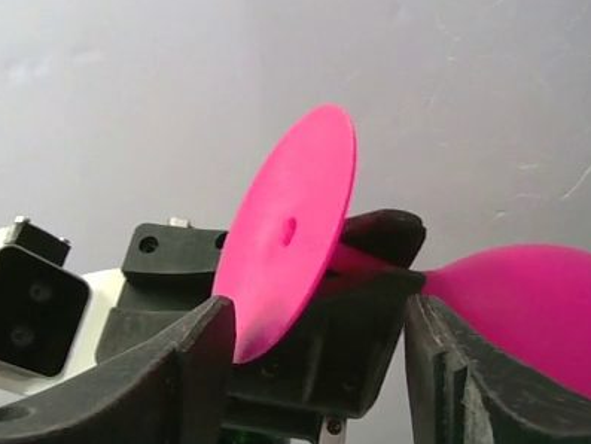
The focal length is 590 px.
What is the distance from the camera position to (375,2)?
0.591 metres

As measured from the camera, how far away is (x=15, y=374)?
0.740 feet

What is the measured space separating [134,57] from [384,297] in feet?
1.668

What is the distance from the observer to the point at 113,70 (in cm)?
60.5

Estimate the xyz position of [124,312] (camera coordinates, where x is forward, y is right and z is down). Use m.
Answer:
(0.216, -0.061, 0.033)

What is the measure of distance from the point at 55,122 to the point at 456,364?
1.973 feet

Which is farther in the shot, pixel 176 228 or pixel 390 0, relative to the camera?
pixel 390 0

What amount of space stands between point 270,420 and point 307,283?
0.106m

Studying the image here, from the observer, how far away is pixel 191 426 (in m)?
0.105

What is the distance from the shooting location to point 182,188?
0.631 metres

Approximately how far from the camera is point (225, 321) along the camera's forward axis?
13.5 centimetres

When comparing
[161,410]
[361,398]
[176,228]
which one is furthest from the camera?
[176,228]

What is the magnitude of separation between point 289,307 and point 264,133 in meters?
0.493

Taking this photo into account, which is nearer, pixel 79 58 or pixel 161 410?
pixel 161 410

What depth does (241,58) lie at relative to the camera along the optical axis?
60.3 centimetres

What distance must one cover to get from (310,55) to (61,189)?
0.959ft

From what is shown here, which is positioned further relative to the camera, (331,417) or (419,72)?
(419,72)

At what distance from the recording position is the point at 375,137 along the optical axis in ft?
2.035

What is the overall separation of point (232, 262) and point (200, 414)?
82 millimetres

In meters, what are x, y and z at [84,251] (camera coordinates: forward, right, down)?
(0.645, -0.223, 0.031)

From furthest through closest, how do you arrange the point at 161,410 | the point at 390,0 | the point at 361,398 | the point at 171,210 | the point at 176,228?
the point at 171,210 → the point at 390,0 → the point at 176,228 → the point at 361,398 → the point at 161,410

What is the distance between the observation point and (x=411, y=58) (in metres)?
0.603

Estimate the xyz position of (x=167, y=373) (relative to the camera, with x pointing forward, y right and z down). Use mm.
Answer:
(94, -20, 24)
